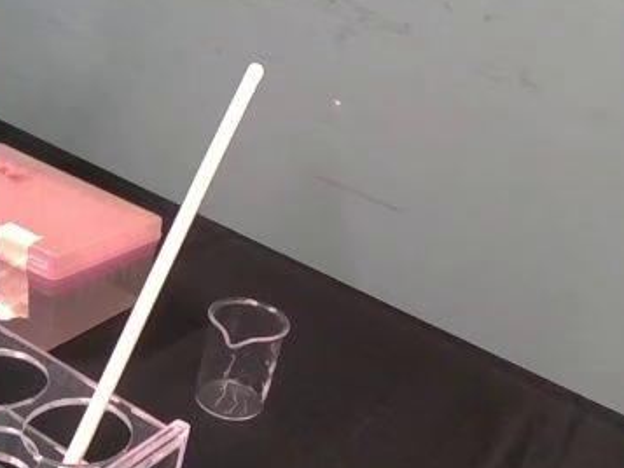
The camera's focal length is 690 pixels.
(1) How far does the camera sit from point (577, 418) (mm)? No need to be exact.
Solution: 419 mm
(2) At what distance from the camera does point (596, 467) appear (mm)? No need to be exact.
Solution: 376 mm
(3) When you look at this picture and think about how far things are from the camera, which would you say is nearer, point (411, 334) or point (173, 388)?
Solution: Point (173, 388)
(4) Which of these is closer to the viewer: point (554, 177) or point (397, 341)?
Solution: Point (397, 341)
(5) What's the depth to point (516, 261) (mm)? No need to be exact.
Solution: 732 mm
